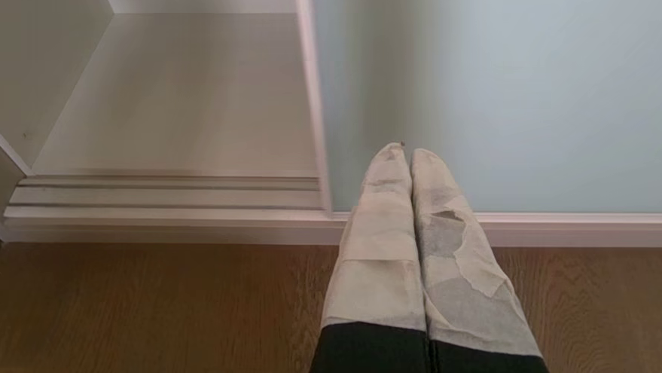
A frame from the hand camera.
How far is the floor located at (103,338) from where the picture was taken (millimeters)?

815

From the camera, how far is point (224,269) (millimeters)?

883

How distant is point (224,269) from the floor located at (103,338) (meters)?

0.219

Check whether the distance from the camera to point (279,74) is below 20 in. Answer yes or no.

No.

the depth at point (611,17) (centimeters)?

52.4

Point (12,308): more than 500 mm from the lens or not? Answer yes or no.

Yes.

